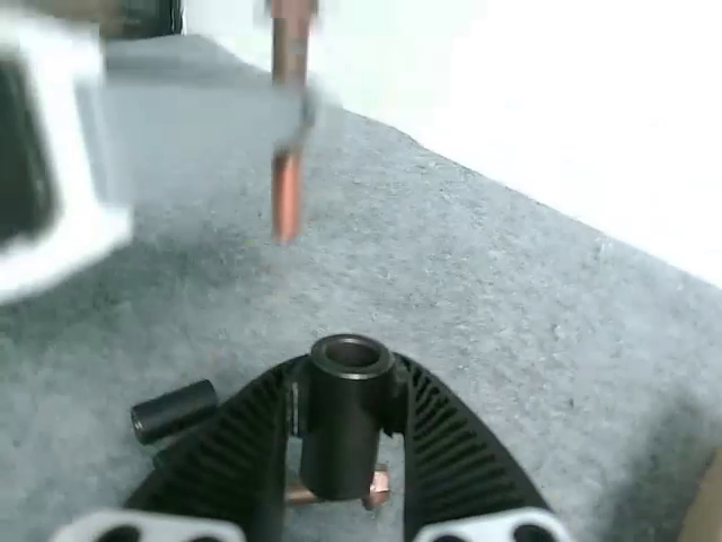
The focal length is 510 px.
From the camera, how far is the point at (380, 67)? 0.509 m
distance camera the loose black sleeve at pixel (174, 409) 0.213 m
From the camera's point of view, which is nearer: the point at (153, 289) or the point at (538, 287)? The point at (153, 289)
For the point at (193, 280) and the point at (455, 32), whose distance to the camera is larger? The point at (455, 32)
how much further back is the point at (586, 145) compared to the point at (625, 382) 0.126 m
Report the point-to-point distance between the point at (586, 145) and the loose black sleeve at pixel (174, 409). 0.368 m
